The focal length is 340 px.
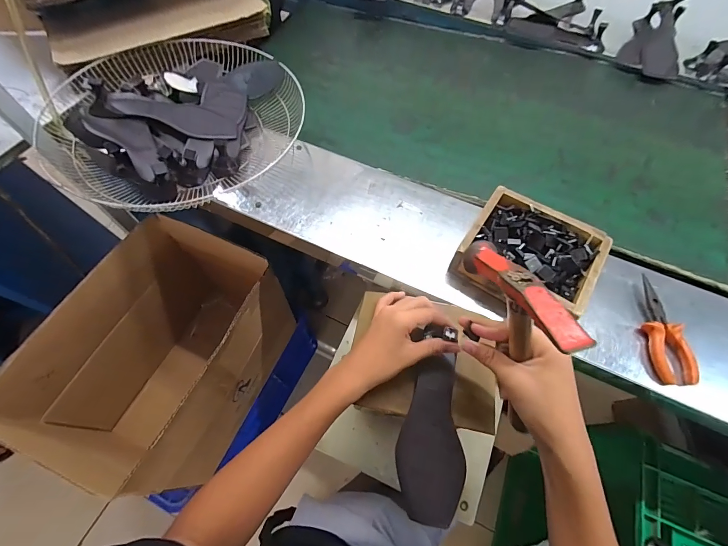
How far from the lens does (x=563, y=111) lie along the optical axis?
2.446 feet

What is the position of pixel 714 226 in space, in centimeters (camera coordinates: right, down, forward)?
(62.2, -8.2, 60.2)

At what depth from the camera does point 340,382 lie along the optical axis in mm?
369

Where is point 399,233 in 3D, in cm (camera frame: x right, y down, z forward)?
(6.0, -6.5, 56.4)

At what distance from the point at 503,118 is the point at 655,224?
1.156 ft

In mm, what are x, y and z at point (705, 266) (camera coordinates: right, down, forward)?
(561, -11, 557)

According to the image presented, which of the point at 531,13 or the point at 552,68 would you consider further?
the point at 531,13

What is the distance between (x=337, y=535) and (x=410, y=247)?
411 mm

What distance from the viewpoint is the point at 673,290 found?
1.717ft

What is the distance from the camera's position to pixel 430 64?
84.2cm

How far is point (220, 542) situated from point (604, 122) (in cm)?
96.5

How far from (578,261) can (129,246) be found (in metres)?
0.819

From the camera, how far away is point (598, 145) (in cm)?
69.4

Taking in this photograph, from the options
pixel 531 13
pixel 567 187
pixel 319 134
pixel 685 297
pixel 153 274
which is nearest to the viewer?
pixel 685 297

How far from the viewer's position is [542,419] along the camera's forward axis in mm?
310

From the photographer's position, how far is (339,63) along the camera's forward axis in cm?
85.7

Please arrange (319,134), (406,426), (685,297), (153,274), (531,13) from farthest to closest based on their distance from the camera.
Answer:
1. (531,13)
2. (153,274)
3. (319,134)
4. (685,297)
5. (406,426)

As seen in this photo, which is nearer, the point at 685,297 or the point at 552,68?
the point at 685,297

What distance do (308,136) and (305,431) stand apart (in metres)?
0.583

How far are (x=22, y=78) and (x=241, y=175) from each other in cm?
56.9

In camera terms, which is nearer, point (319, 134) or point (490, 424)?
point (490, 424)

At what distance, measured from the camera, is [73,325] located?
65.7 cm

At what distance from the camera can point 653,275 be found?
54.1 centimetres
